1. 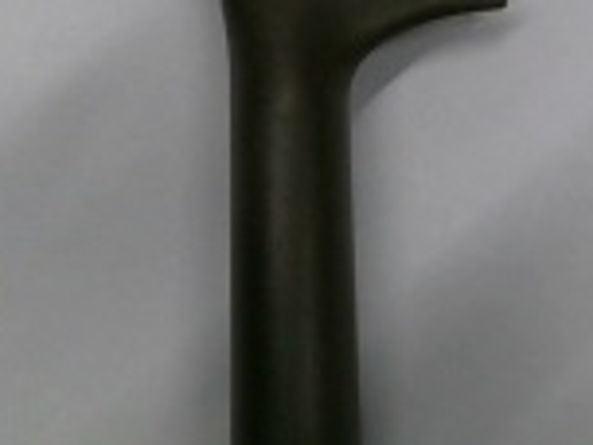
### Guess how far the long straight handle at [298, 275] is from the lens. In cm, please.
12.8 cm or so.

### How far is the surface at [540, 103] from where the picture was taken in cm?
Roughly 13.6 cm.

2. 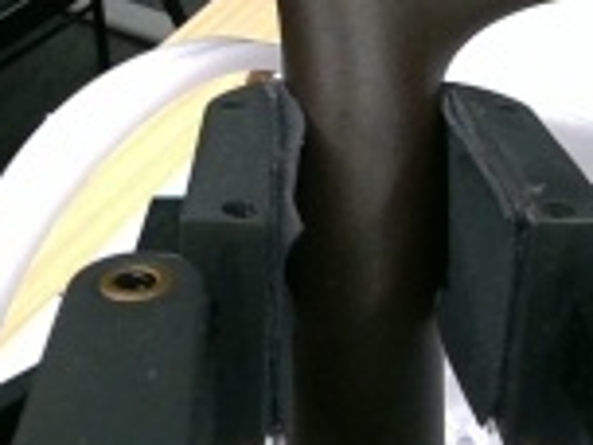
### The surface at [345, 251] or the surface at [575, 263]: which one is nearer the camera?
the surface at [575, 263]

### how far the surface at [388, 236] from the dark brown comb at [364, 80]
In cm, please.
It's about 1.9 cm.

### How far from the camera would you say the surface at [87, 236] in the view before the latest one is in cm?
Estimated at 14.3 cm.

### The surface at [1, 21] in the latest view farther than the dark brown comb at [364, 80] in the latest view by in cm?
Just about 85.0 cm.

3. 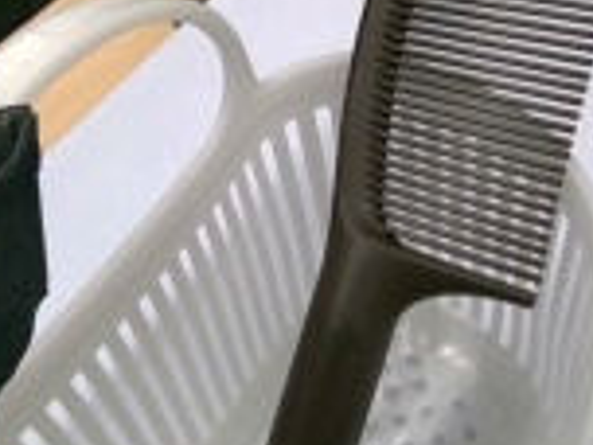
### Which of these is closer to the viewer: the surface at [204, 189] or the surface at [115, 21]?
That's the surface at [115, 21].

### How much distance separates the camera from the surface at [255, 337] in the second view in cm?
8.2 cm or so.

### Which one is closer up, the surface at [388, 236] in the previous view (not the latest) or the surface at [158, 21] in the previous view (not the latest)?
The surface at [388, 236] in the previous view (not the latest), by the look of it.

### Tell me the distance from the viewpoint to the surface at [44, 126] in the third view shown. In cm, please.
That's 34.0 cm.

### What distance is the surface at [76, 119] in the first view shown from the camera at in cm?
I'd say 14.6 cm.

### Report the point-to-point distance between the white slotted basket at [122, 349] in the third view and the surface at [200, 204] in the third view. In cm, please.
Straight line: 3.4 cm.

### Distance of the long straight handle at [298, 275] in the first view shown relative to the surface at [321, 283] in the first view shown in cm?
Approximately 0.4 cm.

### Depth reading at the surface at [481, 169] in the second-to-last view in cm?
Approximately 8.7 cm.

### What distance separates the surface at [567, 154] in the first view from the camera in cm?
Its depth is about 13.5 cm.

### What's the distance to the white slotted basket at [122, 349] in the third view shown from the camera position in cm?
17.6 cm or so.

